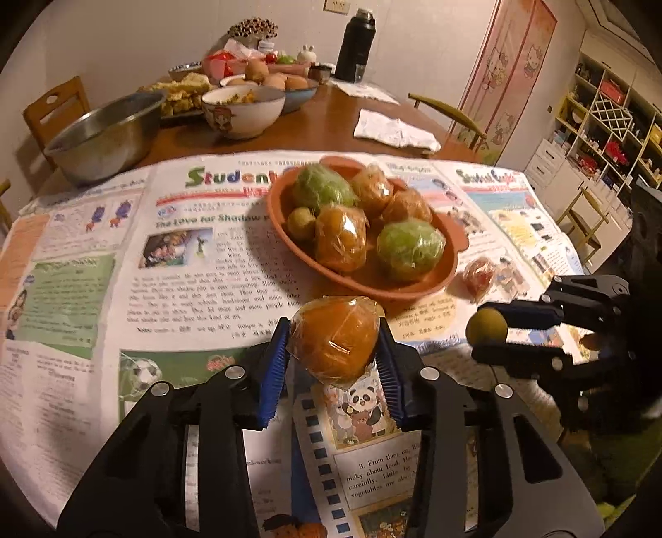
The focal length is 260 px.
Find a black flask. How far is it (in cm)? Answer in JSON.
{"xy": [355, 46], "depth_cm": 60.5}
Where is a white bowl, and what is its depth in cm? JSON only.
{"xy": [242, 112], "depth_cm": 24.5}
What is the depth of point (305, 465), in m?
0.099
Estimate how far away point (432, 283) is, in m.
0.169
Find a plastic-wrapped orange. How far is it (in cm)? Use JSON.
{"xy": [335, 336], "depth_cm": 9.5}
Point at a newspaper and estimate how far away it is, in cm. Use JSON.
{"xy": [207, 290], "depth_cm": 15.1}
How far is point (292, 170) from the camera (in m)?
0.205
